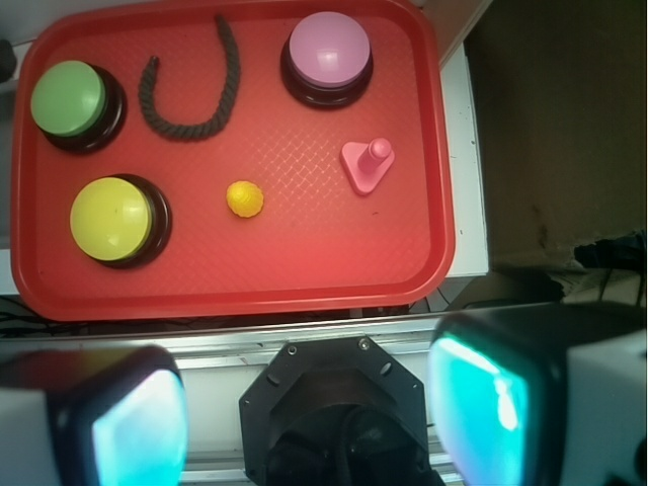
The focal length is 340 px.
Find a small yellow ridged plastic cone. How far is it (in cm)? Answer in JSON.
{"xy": [244, 198], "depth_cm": 28.1}
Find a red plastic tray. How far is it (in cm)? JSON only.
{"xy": [204, 294], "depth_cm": 29.8}
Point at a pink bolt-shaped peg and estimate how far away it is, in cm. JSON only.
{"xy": [368, 164], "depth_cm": 28.2}
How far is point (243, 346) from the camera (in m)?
0.291
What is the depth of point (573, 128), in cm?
22.3
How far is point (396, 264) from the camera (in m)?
0.304
